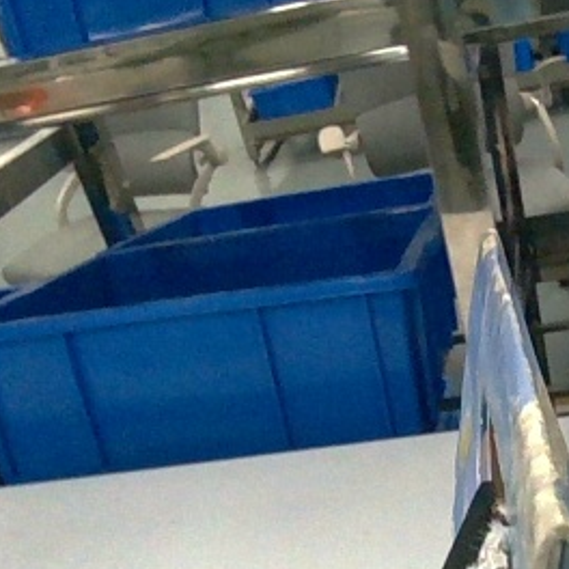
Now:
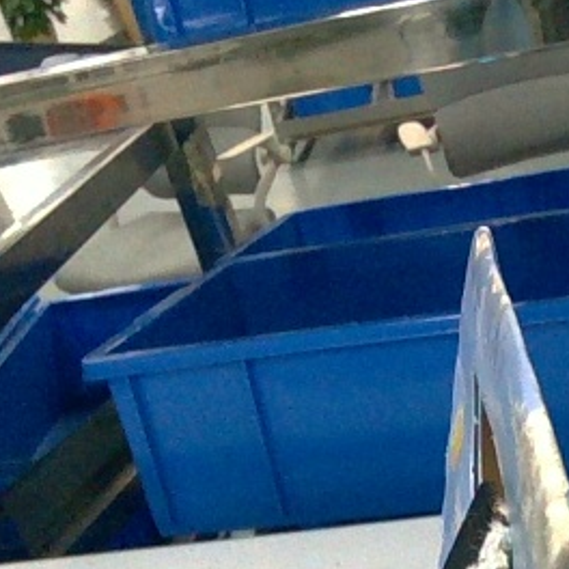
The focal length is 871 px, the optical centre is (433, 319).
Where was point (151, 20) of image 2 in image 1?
[5, 38]
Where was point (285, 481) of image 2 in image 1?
[104, 439]
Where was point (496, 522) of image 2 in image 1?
on the gripper
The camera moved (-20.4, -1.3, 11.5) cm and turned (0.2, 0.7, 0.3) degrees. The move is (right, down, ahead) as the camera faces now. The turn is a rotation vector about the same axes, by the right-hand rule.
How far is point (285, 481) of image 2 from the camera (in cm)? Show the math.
Same point in image 1: (104, 439)
Lens distortion: small
Corrected for the turn = (104, 439) rotated by (-0.2, -0.7, -0.3) degrees = (92, 444)
Parallax in x = 92 - 285 = -193 px
Pixels from centre = 92 - 433 = -341 px
Depth = (focal length · move right - pixels from centre · move ahead) / parallax = (871 · (-20.4) - (-341) · 11.5) / (-193) = (-17768.4 - (-3921.5)) / (-193) = -13846.9 / (-193) = 71.7 cm
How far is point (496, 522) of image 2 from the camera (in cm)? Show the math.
Same point in image 1: it moves with the camera, so can't triangulate
Estimated depth ≈ 8.6 cm
